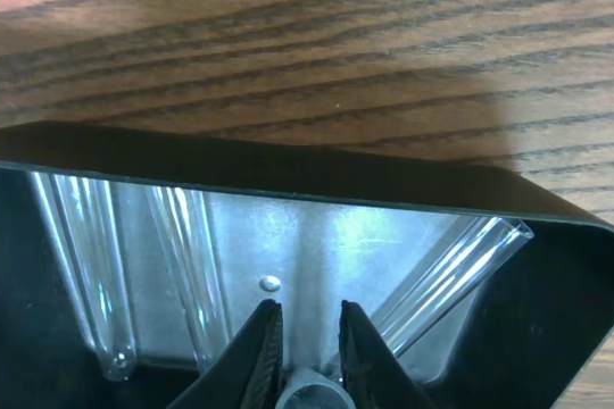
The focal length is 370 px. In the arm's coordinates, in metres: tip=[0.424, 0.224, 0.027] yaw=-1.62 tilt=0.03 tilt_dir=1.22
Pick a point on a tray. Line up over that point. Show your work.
Tray: pixel (585, 283)
Going straight down, the gripper lands at: (315, 244)
Gap right in the image ≈ 0.073 m
Gap up in the image ≈ 0.011 m, ignoring height (the point only appears below the landing spot because of the viewpoint)
Image right, in the arm's axes = (cos(yaw), sin(yaw)) = (cos(-1.62), sin(-1.62)) = (-0.049, -0.999)
Image up, in the arm's axes = (-sin(yaw), cos(yaw)) = (0.999, -0.049)
Move = gap right × image right + gap up × image up = 0.073 × (-0.049, -0.999) + 0.011 × (0.999, -0.049) = (0.007, -0.073) m
New position = tip + move = (0.424, 0.224) + (0.007, -0.073) = (0.431, 0.151) m
Distance to move = √(0.007² + (-0.073)²) = 0.073 m
Lined up to begin with (within 0.02 m)? 0.073 ≥ 0.02, so no
